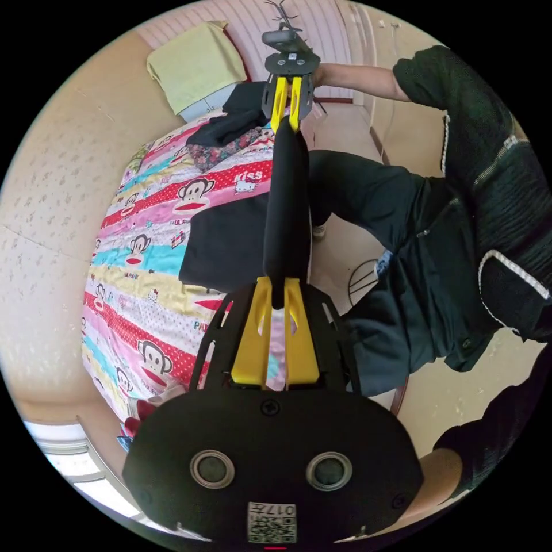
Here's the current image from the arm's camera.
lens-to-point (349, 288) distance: 40.8 inches.
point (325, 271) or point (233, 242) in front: Point (233, 242).
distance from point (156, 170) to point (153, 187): 9.5 inches.
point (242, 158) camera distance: 21.4 inches.
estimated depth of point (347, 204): 20.2 inches.
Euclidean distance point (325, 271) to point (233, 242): 31.0 inches.
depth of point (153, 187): 28.3 inches.
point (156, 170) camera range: 30.9 inches.
